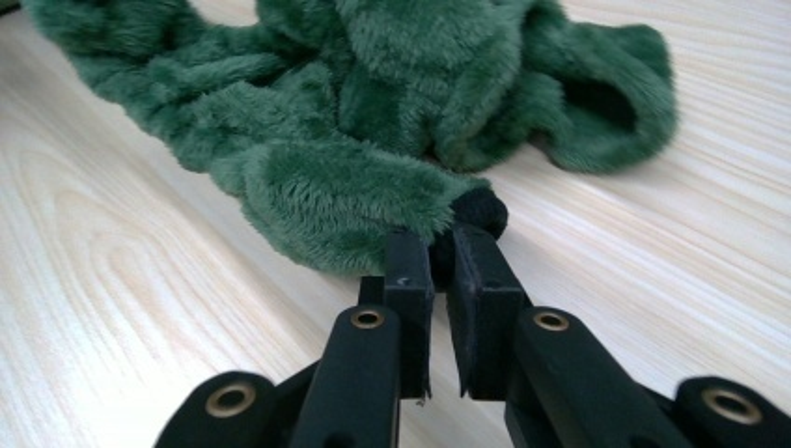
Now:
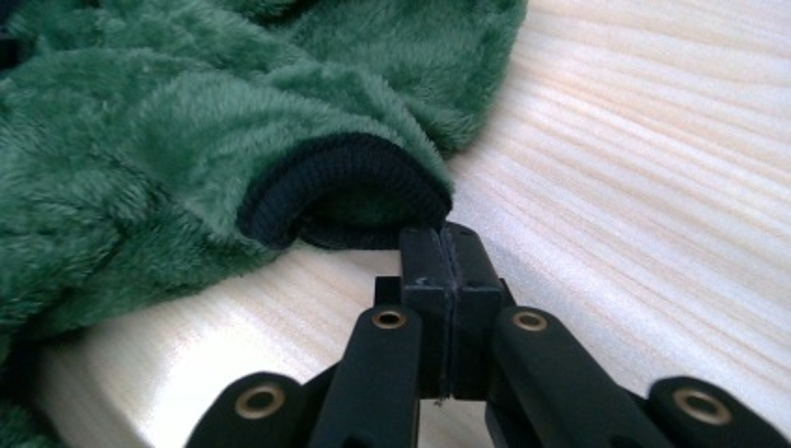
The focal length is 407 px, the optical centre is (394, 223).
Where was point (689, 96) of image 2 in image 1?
[681, 50]
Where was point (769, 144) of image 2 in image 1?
[730, 73]
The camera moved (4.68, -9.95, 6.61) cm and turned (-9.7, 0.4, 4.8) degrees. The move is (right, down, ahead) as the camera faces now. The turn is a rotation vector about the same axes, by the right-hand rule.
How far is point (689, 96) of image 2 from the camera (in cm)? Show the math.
Match in image 1: (681, 50)
Lens distortion: small
Corrected for the turn = (681, 50) rotated by (9.7, -0.4, -4.8) degrees = (685, -64)
Parallax in y = -64 - 96 = -160 px
Pixels from centre = -64 - 223 = -287 px
Depth = (focal length * move down - pixels from centre * move ahead) / parallax = (407 * (-9.95) - (-287) * 6.61) / (-160) = (-4049.65 - (-1897.07)) / (-160) = -2152.58 / (-160) = 13.5 cm
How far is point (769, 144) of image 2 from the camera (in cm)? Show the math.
Match in image 1: (730, 73)
Lens distortion: small
Corrected for the turn = (730, 73) rotated by (9.7, -0.4, -4.8) degrees = (737, -41)
Parallax in y = -41 - 144 = -185 px
Pixels from centre = -41 - 223 = -264 px
Depth = (focal length * move down - pixels from centre * move ahead) / parallax = (407 * (-9.95) - (-264) * 6.61) / (-185) = (-4049.65 - (-1745.04)) / (-185) = -2304.61 / (-185) = 12.5 cm
